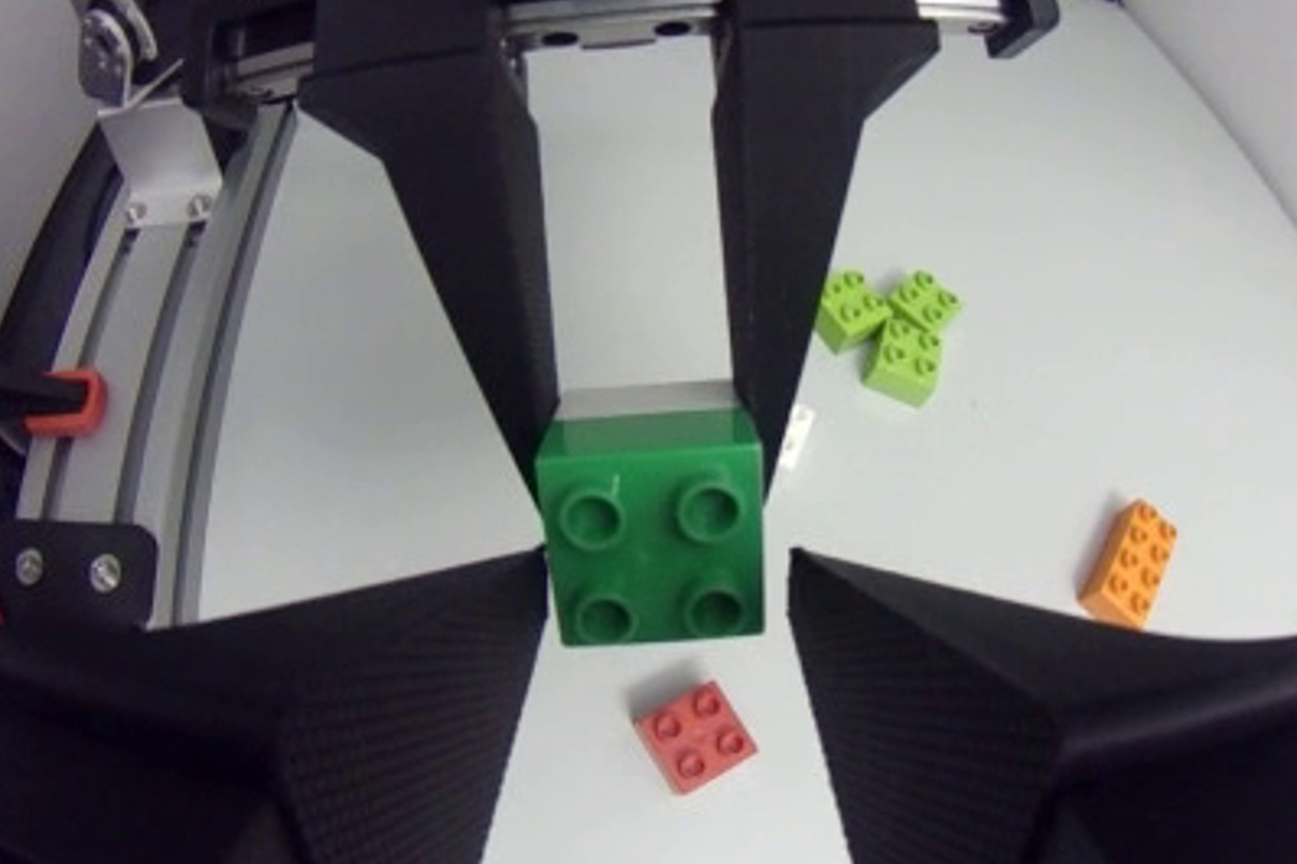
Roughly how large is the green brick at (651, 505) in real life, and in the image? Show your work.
True size ~ 4.4 cm
Opposite edges: (645, 416), (661, 640)
Size in the image = sqrt((661 - 645)**2 + (640 - 416)**2) = 225 px
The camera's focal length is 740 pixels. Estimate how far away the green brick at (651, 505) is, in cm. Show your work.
Depth = focal length * true size / size in the image = 740 * 4.4 / 225 = 14.5 cm
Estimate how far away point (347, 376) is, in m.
0.308
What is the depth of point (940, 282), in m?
0.398
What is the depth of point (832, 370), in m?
0.352
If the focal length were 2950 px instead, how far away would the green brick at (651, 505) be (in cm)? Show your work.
Depth = focal length * true size / size in the image = 2950 * 4.4 / 225 = 57.7 cm
